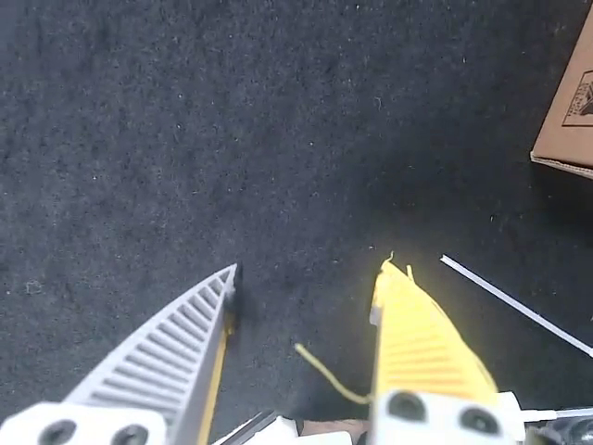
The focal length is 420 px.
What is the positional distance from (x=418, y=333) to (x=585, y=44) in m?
0.153

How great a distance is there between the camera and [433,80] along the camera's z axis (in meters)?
0.186

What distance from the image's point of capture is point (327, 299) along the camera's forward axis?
0.211m

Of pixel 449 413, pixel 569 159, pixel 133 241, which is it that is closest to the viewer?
pixel 449 413

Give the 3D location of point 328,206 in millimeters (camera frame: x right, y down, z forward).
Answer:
(20, -5, 200)

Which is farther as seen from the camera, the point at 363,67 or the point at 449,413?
the point at 363,67

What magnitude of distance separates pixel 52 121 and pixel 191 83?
0.067m

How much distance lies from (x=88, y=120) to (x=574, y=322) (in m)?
0.253

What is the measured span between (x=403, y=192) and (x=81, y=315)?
17.2cm

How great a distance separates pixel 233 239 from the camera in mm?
205

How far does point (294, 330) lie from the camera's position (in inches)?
8.47

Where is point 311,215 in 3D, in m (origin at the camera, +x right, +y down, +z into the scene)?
(0.012, -0.001, 0.202)

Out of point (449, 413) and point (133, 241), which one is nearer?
point (449, 413)

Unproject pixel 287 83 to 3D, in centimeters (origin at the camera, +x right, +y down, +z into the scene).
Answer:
(0.1, -5.9, 18.8)

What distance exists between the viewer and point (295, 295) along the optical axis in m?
0.211

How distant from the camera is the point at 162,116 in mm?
193

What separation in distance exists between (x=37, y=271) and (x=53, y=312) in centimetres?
2.3

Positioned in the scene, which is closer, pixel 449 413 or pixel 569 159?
pixel 449 413

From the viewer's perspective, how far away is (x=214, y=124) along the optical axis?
193mm

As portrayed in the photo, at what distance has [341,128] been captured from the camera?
0.629ft

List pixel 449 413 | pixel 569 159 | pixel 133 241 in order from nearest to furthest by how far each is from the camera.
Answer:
pixel 449 413 → pixel 569 159 → pixel 133 241

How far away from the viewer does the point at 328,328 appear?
215 mm

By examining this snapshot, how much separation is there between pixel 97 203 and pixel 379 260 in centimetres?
13.9
